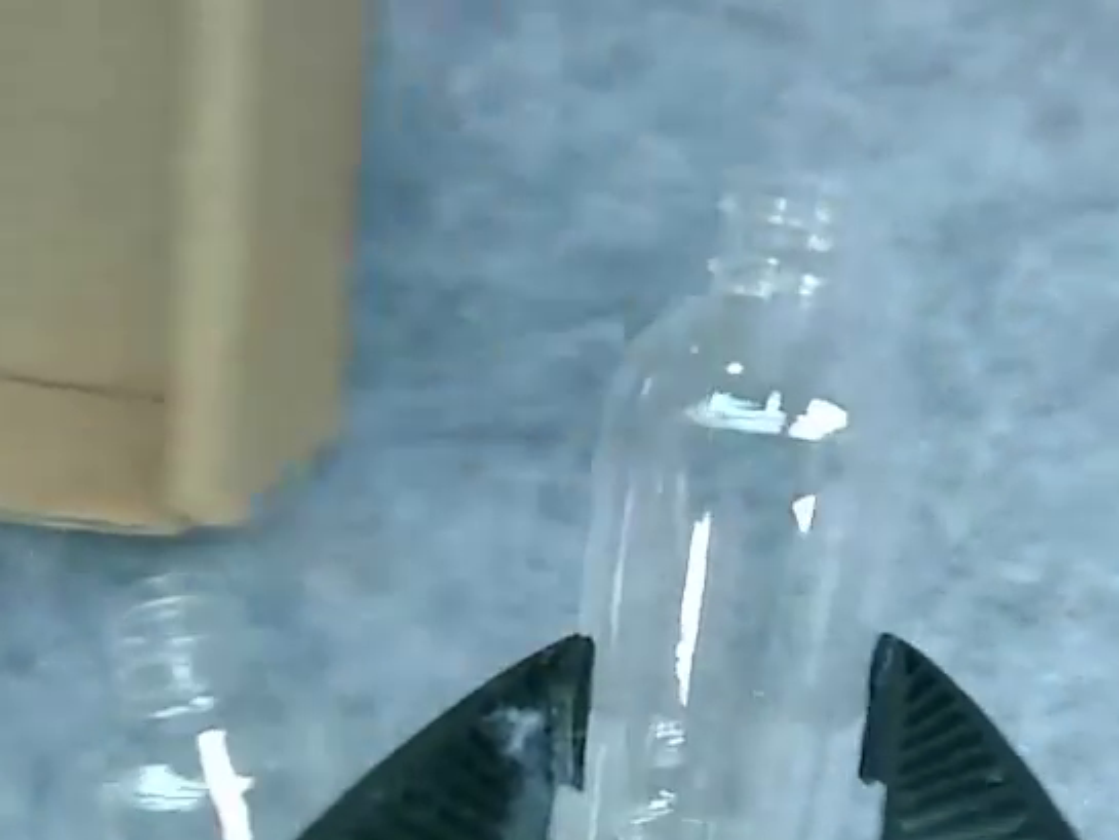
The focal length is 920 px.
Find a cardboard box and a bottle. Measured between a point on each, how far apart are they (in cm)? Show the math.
Cardboard box: pixel (138, 339), depth ≈ 13.6 cm
Bottle: pixel (727, 569), depth ≈ 14.4 cm
Offset across the image ≈ 9.3 cm
Depth offset = 14.4 - 13.6 = 0.8 cm
Straight-line distance = sqrt(offset across the image^2 + depth offset^2) = sqrt(9.3^2 + 0.8^2) = 9.3 cm
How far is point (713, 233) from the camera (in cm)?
13.1
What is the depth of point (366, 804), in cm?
8.9
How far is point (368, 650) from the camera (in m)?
0.15
